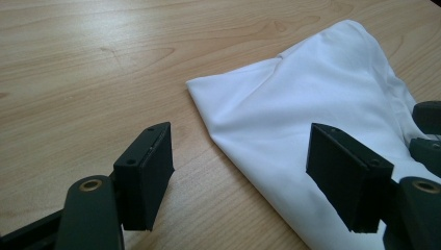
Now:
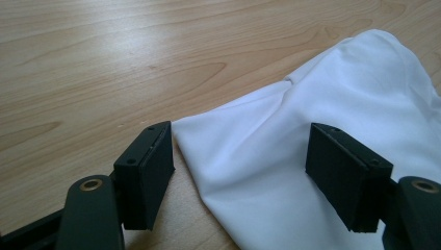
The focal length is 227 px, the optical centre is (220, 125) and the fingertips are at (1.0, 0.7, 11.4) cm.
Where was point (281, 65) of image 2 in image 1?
[226, 52]
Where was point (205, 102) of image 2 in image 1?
[150, 82]
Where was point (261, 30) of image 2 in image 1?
[213, 21]
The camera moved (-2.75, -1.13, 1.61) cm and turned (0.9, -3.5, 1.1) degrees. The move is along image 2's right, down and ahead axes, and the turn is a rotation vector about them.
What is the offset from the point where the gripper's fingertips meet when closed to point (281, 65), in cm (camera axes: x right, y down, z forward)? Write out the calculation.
In image 1: (226, 52)
Lens distortion: small
Corrected for the turn = (226, 52) rotated by (-0.9, 3.5, -1.1) degrees = (238, 55)
Disparity in x = 238 - 281 = -43 px
Pixels from centre = 238 - 220 = 18 px
Depth = (focal length * move right - pixels from centre * move ahead) / disparity = (227 * (-2.75) - 18 * 1.61) / (-43) = (-624.25 - 28.98) / (-43) = -653.23 / (-43) = 15.2 cm
Right of the camera = (x - centre x) * depth / focal length = (281 - 220) * 15.2 / 227 = 4.1 cm
Down from the camera = (y - centre y) * depth / focal length = (65 - 125) * 15.2 / 227 = -4.0 cm
Offset = (right, down, depth) - fingertips = (4.1, -4.0, 15.2) - (1.0, 0.7, 11.4) = (3.1, -4.7, 3.8) cm
Between the fingers? no
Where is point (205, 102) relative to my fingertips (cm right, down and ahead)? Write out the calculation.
In image 1: (150, 82)
Lens distortion: small
Corrected for the turn = (150, 82) rotated by (-0.9, 3.5, -1.1) degrees = (164, 88)
Disparity in x = 164 - 205 = -41 px
Pixels from centre = 164 - 220 = -56 px
Depth = (focal length * move right - pixels from centre * move ahead) / disparity = (227 * (-2.75) - (-56) * 1.61) / (-41) = (-624.25 - (-90.16)) / (-41) = -534.09 / (-41) = 13.0 cm
Right of the camera = (x - centre x) * depth / focal length = (205 - 220) * 13.0 / 227 = -0.9 cm
Down from the camera = (y - centre y) * depth / focal length = (102 - 125) * 13.0 / 227 = -1.3 cm
Offset = (right, down, depth) - fingertips = (-0.9, -1.3, 13.0) - (1.0, 0.7, 11.4) = (-1.9, -2.0, 1.6) cm
Between the fingers? no
